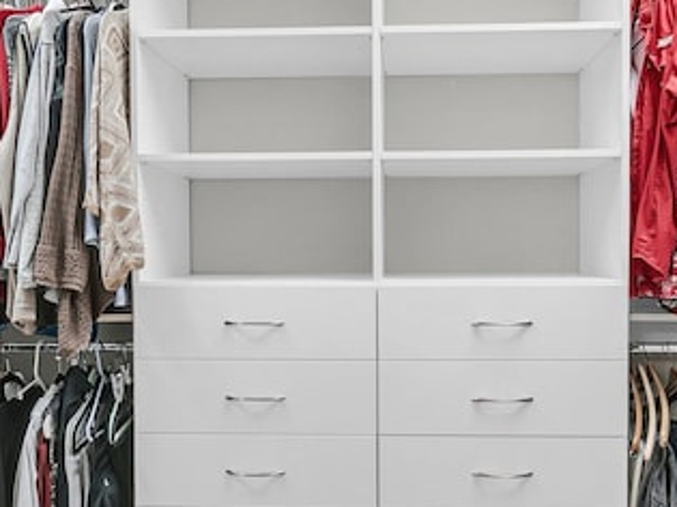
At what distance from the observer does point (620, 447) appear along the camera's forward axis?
5.89 feet

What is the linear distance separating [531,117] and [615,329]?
0.73 metres

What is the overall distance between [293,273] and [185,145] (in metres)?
0.46

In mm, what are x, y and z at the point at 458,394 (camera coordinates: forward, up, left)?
(1830, -318, -272)

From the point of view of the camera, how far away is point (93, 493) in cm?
193

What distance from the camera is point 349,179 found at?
2316mm

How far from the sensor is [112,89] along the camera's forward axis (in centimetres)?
181

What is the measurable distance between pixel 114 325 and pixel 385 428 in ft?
3.02

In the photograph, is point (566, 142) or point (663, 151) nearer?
point (663, 151)

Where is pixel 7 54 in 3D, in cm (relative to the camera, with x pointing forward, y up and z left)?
(186, 44, 73)

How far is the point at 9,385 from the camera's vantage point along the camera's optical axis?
2.07m

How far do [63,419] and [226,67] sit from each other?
988 mm

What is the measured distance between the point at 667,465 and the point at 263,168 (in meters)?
1.23

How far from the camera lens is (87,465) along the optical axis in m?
1.94

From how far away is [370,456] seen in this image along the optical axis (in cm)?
184

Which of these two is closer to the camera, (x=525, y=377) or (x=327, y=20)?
(x=525, y=377)

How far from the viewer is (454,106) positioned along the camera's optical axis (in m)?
2.28

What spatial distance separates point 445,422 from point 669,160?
0.80m

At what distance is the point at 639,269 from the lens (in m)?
1.91

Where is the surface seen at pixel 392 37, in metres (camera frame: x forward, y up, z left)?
(1.90, 0.50, -0.13)

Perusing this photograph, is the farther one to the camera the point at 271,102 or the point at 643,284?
the point at 271,102
